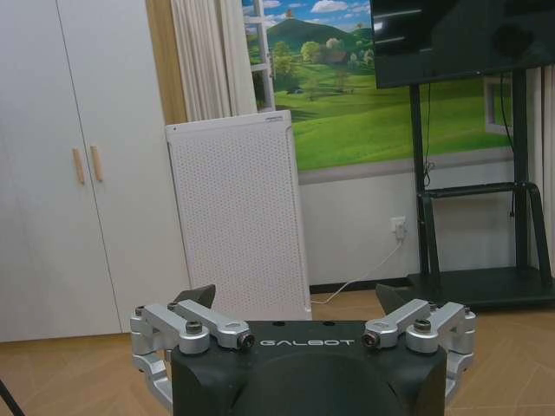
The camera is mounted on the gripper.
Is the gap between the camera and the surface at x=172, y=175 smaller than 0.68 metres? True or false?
False.
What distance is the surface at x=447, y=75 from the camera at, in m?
About 1.64 metres.
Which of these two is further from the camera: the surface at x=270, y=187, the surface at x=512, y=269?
That would be the surface at x=512, y=269.
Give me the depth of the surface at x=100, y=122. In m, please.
It's 1.55 metres away.
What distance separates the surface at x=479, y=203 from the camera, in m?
1.98 metres or so.
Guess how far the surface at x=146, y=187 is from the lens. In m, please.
About 1.58 metres.
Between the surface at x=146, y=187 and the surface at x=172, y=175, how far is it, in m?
Somewhere around 0.14 metres.
